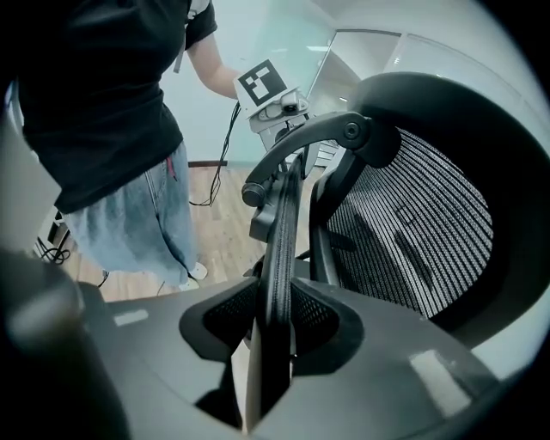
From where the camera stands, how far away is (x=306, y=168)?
0.225 metres

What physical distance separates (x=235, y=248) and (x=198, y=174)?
43.67 inches

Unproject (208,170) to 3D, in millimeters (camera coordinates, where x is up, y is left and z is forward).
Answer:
(626, 911, 1587)

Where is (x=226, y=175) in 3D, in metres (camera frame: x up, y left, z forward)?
(0.551, 0.661, 1.634)

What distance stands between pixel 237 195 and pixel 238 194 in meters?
0.021

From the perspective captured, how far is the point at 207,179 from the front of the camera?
1483mm

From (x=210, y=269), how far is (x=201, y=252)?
0.168 metres

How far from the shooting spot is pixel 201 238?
1.033 meters

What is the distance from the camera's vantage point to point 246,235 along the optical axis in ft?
3.939

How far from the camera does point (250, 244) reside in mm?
1162

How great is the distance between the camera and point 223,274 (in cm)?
92.3

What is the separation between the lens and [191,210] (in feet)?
3.817

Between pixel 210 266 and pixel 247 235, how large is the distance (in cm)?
43.1

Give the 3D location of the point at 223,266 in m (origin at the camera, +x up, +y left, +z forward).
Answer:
(-0.400, 0.415, 0.960)

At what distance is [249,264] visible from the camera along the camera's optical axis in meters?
1.048

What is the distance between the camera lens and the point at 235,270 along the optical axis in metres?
0.974
